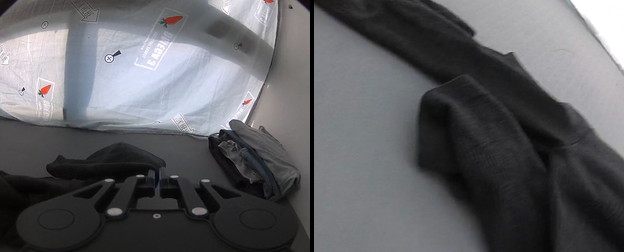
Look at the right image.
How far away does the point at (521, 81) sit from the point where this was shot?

It's roughly 27.4 cm from the lens.

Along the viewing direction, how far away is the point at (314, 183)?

Its depth is about 16.8 cm.

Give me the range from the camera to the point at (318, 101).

Close to 19.3 cm.

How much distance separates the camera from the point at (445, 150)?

22.1 cm, roughly.

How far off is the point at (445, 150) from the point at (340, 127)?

~8.2 cm

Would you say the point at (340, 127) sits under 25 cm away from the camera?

yes

